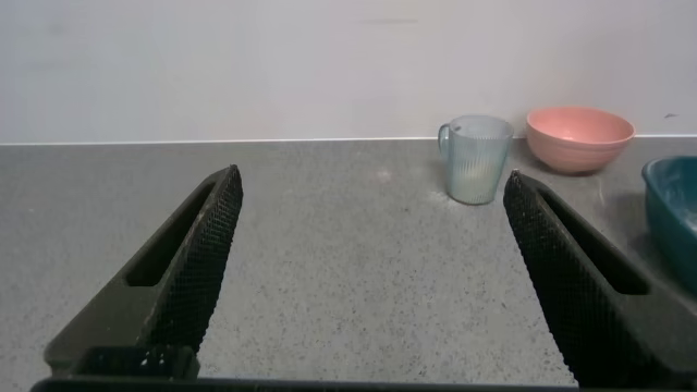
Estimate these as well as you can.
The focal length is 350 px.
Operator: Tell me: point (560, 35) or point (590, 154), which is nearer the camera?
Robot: point (590, 154)
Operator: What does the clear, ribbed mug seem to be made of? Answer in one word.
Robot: Glass
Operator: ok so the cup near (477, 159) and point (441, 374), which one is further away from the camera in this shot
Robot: cup near (477, 159)
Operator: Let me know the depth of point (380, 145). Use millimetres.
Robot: 694
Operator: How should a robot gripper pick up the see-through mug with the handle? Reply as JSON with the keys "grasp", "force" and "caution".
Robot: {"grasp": "close the fingers around opposite sides of the body, clear of the handle", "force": "gentle but firm", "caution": "it may break, so avoid knocking it against the bowl beside it"}
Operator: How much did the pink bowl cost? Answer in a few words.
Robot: Can't tell from the photo.
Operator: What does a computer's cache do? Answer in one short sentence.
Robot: It keeps recently or often used data close at hand so it can be reached faster.
